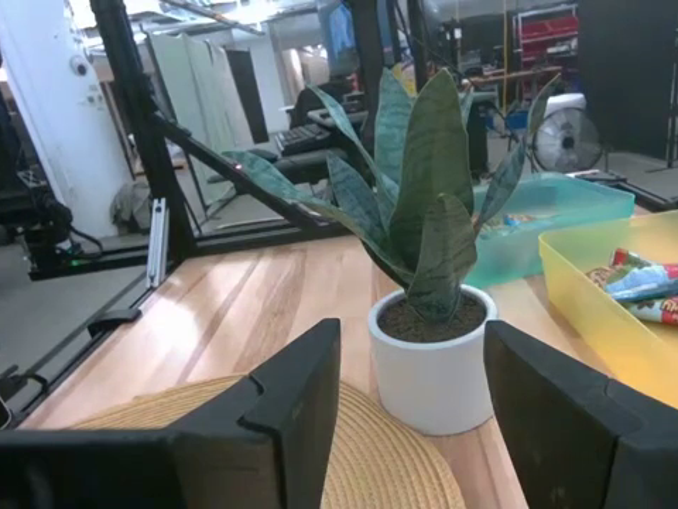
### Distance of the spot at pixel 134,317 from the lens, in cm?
60.9

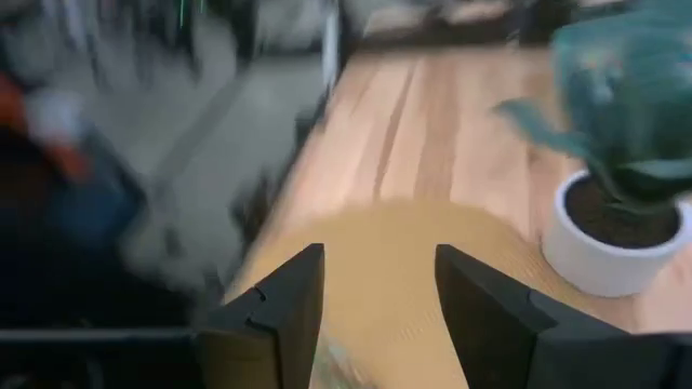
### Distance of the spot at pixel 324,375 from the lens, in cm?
33.1

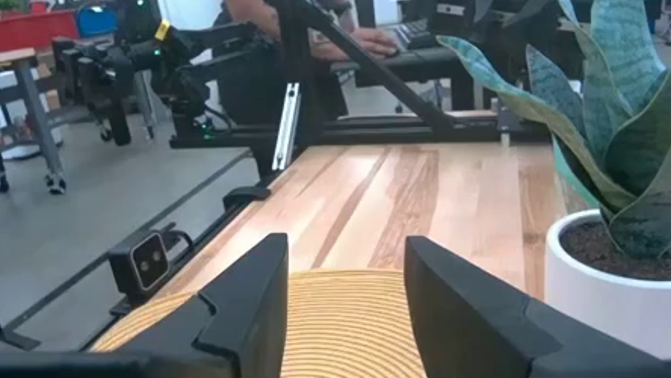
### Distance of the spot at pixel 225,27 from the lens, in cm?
91.3

